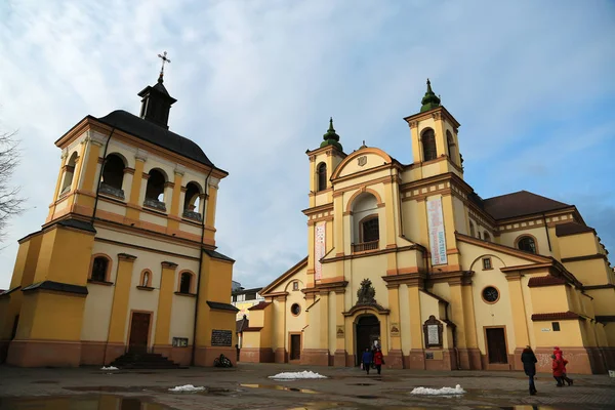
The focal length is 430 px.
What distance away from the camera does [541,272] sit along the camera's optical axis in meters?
24.1

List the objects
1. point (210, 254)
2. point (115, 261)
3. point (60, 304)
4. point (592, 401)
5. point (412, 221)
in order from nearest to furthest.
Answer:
point (592, 401)
point (60, 304)
point (115, 261)
point (210, 254)
point (412, 221)

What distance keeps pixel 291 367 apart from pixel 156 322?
929 cm

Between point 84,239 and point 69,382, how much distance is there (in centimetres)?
877

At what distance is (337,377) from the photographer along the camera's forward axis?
17953 mm

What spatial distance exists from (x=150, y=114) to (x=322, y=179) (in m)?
15.4

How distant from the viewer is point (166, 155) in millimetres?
24219

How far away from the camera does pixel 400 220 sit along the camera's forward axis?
2903cm

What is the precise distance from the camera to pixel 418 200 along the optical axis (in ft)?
97.5

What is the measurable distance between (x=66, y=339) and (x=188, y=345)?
260 inches

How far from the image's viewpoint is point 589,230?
104 ft

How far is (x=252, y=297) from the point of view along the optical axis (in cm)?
6856

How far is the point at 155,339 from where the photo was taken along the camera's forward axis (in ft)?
70.6

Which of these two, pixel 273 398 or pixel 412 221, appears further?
pixel 412 221

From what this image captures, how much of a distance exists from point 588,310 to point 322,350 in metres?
17.9

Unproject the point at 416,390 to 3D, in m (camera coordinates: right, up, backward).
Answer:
(2.98, -5.06, -11.64)

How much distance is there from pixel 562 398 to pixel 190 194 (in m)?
21.8

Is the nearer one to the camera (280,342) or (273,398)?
(273,398)

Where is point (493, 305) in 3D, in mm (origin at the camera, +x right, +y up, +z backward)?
(11099, -6023, -25406)

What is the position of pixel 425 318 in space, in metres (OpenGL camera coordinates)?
(7.28, -6.97, -26.19)

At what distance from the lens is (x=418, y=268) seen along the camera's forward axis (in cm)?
2720

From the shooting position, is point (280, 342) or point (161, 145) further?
point (280, 342)

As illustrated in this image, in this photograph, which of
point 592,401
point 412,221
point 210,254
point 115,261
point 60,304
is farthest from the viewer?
point 412,221
